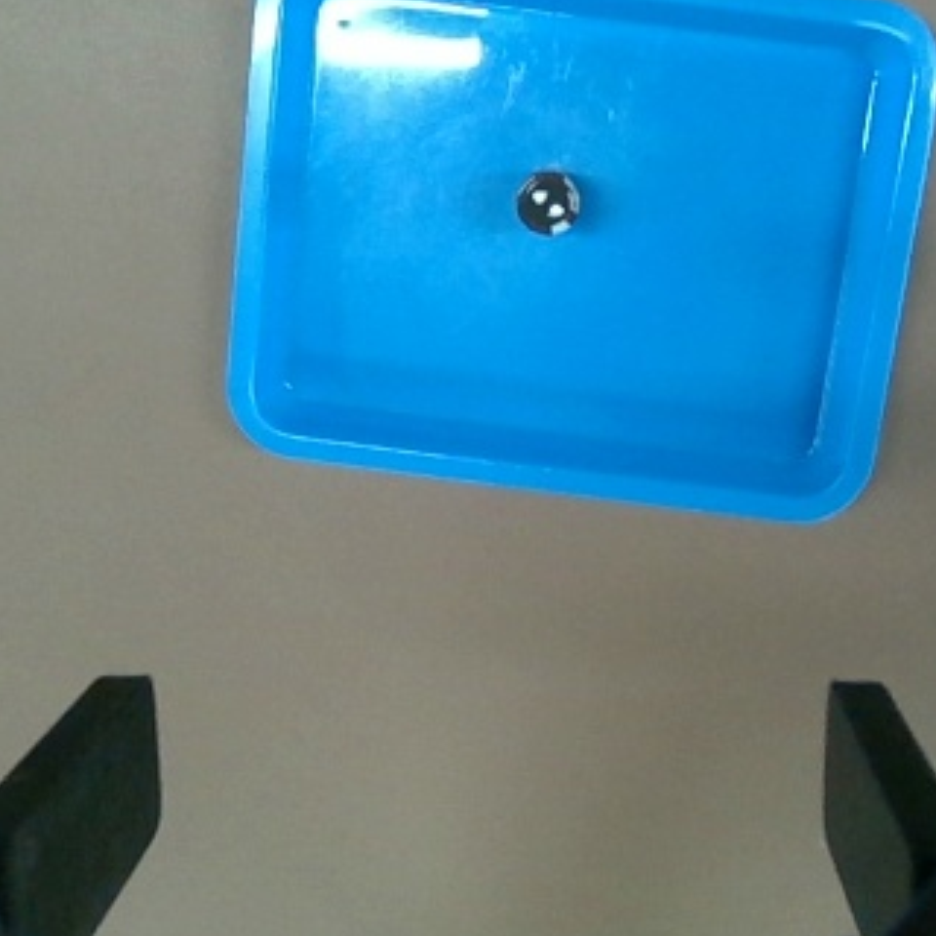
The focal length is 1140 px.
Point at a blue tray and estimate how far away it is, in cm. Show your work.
Location: (320, 372)
Opposite edges: (240, 187), (910, 269)
Span in pixels = sqrt((910 - 240)^2 + (269 - 187)^2) = 675 px
Physical span: about 33.6 cm
Distance from the camera = focal length * physical span / span in pixels = 1140 * 33.6 / 675 = 56.7 cm
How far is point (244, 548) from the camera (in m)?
0.619
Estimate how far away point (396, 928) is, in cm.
65.7
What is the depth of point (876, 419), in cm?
57.5
